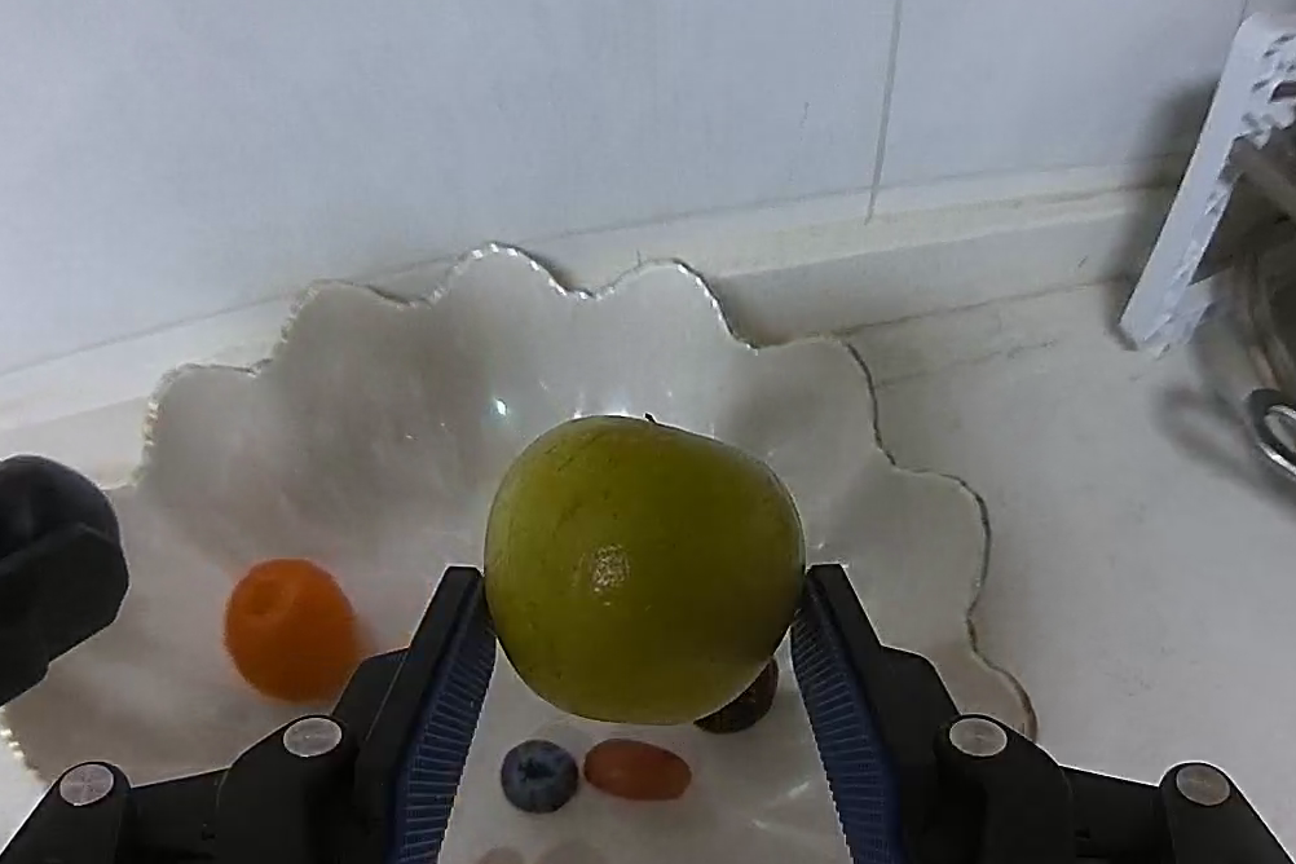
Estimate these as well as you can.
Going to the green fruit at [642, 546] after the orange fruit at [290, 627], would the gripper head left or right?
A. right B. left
A
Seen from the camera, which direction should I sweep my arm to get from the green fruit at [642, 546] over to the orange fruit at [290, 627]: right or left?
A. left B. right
A
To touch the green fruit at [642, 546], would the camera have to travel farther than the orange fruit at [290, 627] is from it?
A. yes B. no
B
